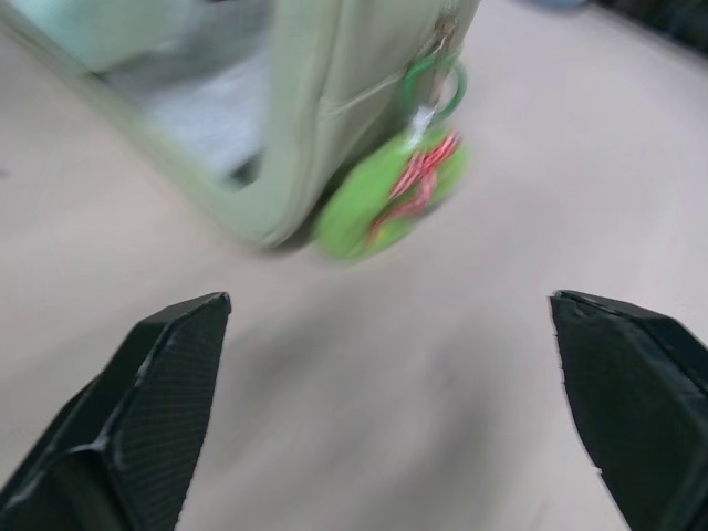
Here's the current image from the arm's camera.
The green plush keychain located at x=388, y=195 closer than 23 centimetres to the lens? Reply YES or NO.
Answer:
YES
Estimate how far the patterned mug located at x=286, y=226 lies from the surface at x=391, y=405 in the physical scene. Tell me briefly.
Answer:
I can't find the patterned mug in this picture.
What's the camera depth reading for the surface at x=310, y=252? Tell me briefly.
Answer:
That's 19.1 centimetres.
